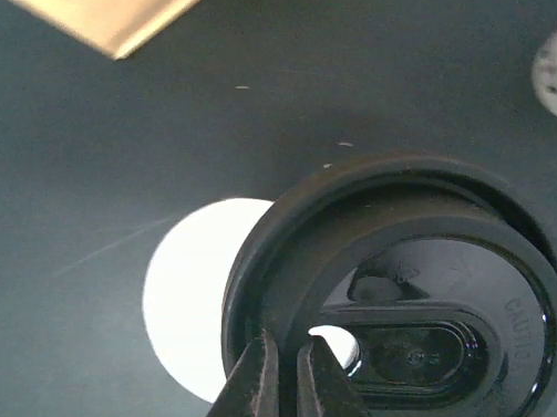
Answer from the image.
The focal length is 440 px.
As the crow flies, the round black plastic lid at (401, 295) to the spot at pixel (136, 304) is 244 mm.
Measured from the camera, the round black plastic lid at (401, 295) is 94 mm away.
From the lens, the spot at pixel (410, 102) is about 280 mm away.
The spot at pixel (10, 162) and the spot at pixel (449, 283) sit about 317 mm from each other.
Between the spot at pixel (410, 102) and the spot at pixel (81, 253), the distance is 246 mm.
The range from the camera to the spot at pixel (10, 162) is 306 mm.
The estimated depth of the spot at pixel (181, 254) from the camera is 185 mm.
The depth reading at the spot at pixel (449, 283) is 93 mm.
